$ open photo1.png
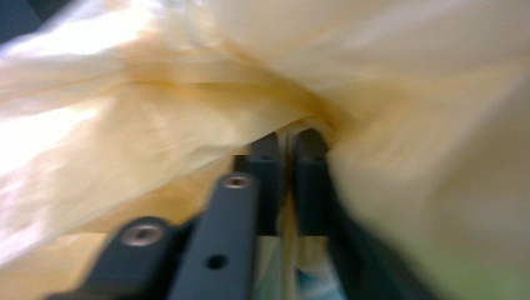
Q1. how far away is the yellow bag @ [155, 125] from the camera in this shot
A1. 113 millimetres.

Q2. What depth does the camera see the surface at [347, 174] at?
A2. 81 millimetres.

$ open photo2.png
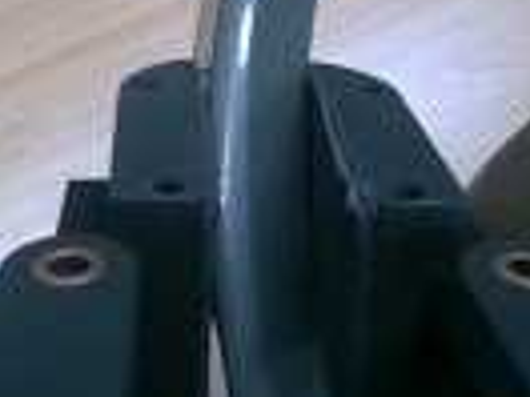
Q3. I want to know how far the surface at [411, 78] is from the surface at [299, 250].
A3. 381 millimetres.

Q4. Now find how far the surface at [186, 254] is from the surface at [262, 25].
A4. 33 millimetres.

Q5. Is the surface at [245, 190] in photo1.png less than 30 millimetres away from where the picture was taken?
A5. No.

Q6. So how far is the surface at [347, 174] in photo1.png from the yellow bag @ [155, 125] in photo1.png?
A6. 79 millimetres.

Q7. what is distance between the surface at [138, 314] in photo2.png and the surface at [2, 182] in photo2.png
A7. 351 millimetres.

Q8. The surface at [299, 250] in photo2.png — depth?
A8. 98 millimetres.

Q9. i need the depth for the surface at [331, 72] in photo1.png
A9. 91 millimetres.

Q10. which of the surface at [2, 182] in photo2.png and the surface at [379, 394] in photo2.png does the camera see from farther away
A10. The surface at [2, 182] in photo2.png.

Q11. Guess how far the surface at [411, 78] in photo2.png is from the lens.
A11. 465 millimetres.

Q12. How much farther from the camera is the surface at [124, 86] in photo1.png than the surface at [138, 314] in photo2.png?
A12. 54 millimetres.

